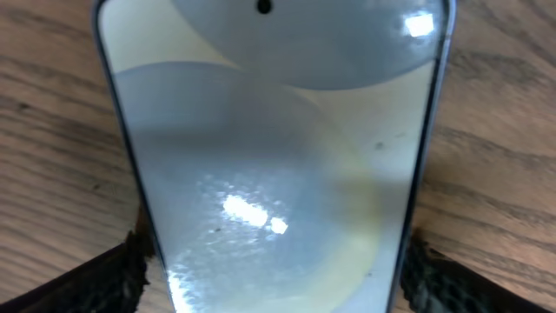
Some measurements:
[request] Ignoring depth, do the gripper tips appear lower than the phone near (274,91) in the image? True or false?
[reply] true
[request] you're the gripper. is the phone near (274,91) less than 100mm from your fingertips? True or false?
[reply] true
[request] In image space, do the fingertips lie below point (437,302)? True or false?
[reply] false
